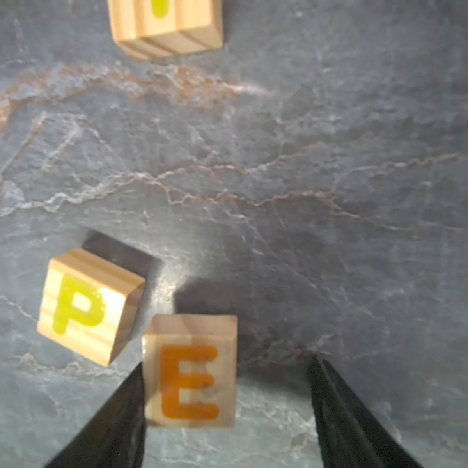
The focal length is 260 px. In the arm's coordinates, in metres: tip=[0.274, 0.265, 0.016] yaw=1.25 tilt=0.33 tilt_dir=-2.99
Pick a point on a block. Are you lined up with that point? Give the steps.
Block: at (188, 343)
Where the gripper would land: (231, 378)
Error right in the image ≈ -0.011 m
Error up in the image ≈ 0.020 m
Image right, in the arm's axes = (cos(yaw), sin(yaw)) = (cos(1.25), sin(1.25)) = (0.315, 0.949)
Image up, in the arm's axes = (-sin(yaw), cos(yaw)) = (-0.949, 0.315)
Move = error right * image right + error up * image up = -0.011 * (0.315, 0.949) + 0.020 * (-0.949, 0.315) = (-0.022, -0.004) m
Target = tip + move = (0.274, 0.265) + (-0.022, -0.004) = (0.252, 0.261) m
Length of the move = sqrt((-0.022)^2 + (-0.004)^2) = 0.022 m
Lined up (within 0.02 m)? 0.022 >= 0.02, so no
